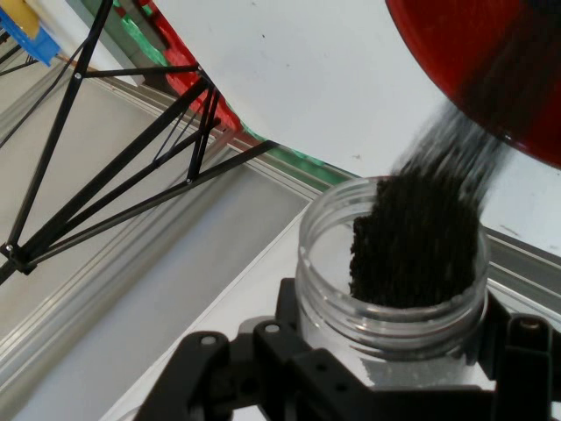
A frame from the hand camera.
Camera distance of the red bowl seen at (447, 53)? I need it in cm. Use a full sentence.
The distance from the camera to the red bowl seen at (447, 53) is 24.4 centimetres.
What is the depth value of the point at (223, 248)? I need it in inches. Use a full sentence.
The point at (223, 248) is at a depth of 39.7 inches.
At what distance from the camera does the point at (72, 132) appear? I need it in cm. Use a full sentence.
The distance between the lens and the point at (72, 132) is 195.1 centimetres.
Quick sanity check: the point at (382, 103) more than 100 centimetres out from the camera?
no
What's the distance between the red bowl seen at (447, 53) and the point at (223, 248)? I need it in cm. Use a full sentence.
The vector from the red bowl seen at (447, 53) to the point at (223, 248) has a length of 79.8 centimetres.
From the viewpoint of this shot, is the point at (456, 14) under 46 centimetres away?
yes
